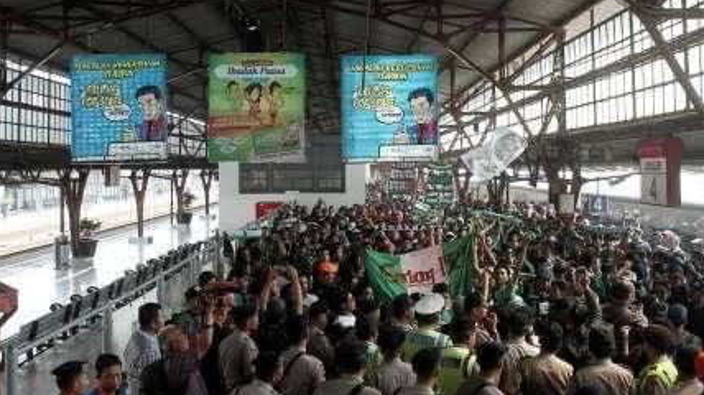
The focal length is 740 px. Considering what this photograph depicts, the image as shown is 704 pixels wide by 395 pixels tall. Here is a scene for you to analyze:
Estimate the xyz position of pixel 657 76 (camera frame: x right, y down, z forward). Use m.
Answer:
(6.35, -2.51, 14.90)

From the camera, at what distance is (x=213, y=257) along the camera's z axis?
1424 cm

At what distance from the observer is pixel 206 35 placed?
2049cm

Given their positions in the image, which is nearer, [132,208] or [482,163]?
[482,163]

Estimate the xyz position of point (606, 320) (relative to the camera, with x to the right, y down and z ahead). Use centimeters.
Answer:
(218, 105, 620)

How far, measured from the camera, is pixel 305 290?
833cm

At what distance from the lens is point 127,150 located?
12.3 metres

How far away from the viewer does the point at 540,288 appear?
858cm

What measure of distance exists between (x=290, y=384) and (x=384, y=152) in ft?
27.5

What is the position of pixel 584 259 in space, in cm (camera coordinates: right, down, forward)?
(310, 82, 964)

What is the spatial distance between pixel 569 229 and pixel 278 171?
17.8m

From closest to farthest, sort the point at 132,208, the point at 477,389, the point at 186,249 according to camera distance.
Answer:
the point at 477,389 < the point at 186,249 < the point at 132,208

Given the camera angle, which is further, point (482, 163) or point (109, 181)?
point (109, 181)

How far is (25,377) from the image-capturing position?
5.40 metres

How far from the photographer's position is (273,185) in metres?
29.8

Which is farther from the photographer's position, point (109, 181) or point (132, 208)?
point (132, 208)

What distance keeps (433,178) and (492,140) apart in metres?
9.69

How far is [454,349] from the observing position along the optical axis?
466 centimetres

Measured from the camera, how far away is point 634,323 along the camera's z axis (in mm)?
5811

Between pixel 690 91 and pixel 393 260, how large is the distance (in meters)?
4.05

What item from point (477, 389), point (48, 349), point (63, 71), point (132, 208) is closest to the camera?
point (477, 389)

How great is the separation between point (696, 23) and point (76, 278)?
55.7 ft

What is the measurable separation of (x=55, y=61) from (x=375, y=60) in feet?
37.4
